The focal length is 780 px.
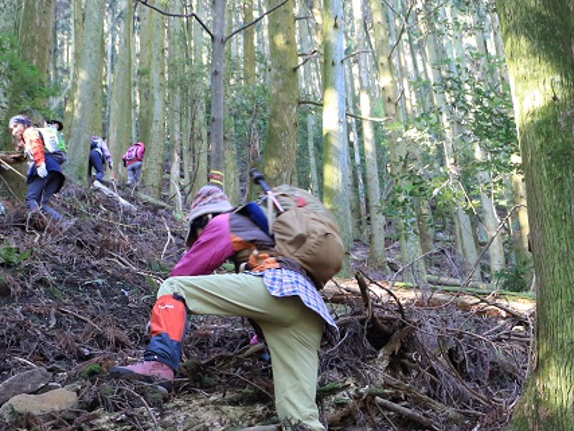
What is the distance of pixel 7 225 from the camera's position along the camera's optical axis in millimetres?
7096

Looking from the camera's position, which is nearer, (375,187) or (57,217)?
(57,217)

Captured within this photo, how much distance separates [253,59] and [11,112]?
56.5 ft

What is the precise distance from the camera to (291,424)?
3934 mm

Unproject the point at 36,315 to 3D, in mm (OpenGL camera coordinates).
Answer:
(-1767, -704, -5312)

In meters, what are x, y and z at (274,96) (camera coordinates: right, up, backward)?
(-0.18, 1.52, -10.29)

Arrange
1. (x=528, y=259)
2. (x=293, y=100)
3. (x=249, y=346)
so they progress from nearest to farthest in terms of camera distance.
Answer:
1. (x=249, y=346)
2. (x=293, y=100)
3. (x=528, y=259)

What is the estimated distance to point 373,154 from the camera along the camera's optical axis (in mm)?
19988

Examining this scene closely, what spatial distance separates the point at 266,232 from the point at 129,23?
63.1ft

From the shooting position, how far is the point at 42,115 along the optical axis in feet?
31.1

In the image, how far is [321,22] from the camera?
43.7 feet

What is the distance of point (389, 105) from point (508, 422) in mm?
12722

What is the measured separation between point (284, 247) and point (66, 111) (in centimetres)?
1646

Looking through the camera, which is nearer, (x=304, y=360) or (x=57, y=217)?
(x=304, y=360)

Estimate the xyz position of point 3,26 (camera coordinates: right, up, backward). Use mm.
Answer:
(-3419, 2271, -9246)

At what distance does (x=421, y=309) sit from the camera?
6302mm

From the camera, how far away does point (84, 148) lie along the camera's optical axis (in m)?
12.3

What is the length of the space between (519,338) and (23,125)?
18.0ft

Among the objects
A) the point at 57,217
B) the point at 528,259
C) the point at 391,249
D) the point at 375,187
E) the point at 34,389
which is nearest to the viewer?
the point at 34,389

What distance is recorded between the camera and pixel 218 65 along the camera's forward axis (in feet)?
22.4

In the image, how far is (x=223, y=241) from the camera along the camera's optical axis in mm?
4486

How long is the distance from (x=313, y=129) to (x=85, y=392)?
3228cm

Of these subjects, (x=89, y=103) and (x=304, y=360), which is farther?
(x=89, y=103)
